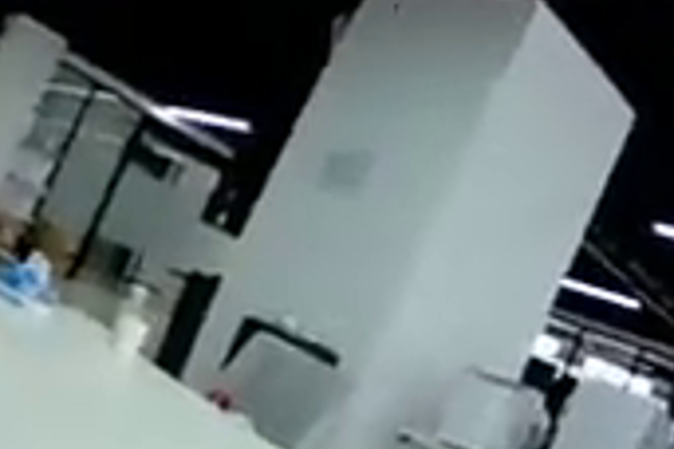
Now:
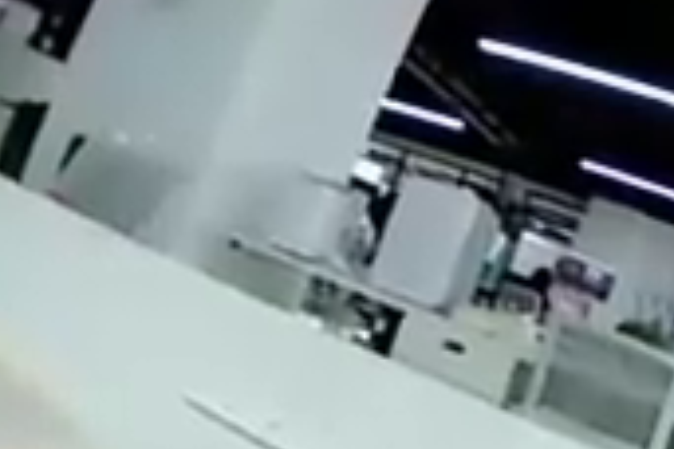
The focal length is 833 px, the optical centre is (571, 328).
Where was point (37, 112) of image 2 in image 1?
[208, 286]
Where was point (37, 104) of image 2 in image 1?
[209, 277]
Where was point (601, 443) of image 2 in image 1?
out of view
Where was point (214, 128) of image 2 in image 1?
[388, 316]
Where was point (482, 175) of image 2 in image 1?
[659, 353]
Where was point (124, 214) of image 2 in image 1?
[287, 417]
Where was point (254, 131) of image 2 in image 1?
[427, 320]
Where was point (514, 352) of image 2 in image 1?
out of view
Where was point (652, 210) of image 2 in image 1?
out of view
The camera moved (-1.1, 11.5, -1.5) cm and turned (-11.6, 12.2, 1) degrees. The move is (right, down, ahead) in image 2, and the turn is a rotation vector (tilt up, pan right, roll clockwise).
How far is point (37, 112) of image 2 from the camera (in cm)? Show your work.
In image 1: (208, 286)
Lens distortion: too large to triangulate
Depth ≈ 313.2 cm
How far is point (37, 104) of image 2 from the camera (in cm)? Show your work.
In image 1: (209, 277)
Lens distortion: too large to triangulate
Depth ≈ 313.7 cm
